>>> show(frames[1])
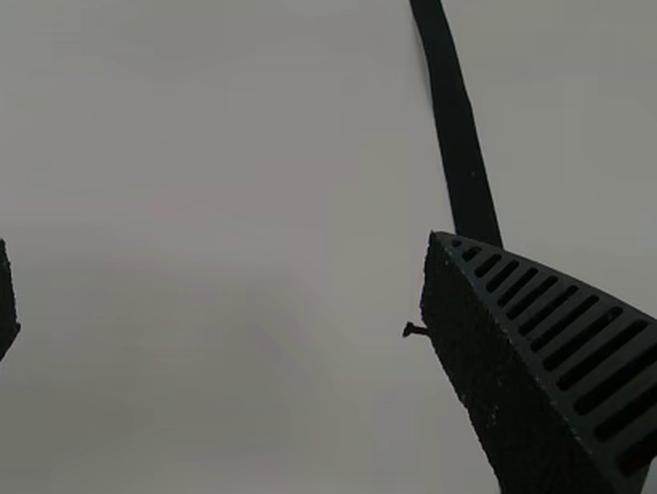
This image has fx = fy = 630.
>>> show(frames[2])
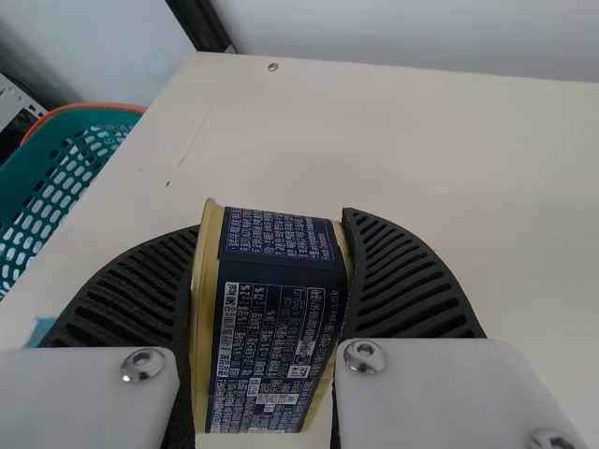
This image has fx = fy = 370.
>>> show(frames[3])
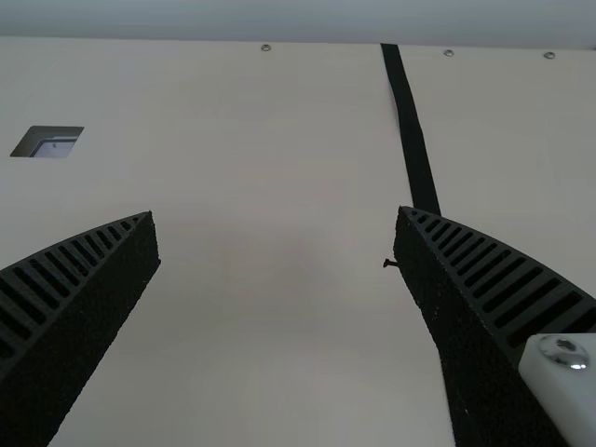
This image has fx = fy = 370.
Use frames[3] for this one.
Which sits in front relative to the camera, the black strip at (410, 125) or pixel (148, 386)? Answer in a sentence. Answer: Pixel (148, 386) is nearer.
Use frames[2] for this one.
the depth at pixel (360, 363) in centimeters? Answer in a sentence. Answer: It's roughly 6.0 cm from the lens.
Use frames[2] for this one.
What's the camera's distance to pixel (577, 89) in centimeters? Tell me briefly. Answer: Looks like 34.0 cm.
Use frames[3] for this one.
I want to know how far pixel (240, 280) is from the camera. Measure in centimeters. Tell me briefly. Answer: 29.6 cm from the camera.
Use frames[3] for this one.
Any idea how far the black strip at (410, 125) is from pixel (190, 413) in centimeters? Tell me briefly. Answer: Somewhere around 35.5 cm.
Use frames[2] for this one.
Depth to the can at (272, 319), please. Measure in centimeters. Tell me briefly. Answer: Somewhere near 9.9 cm.
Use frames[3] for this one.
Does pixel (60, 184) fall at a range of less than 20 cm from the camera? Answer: no
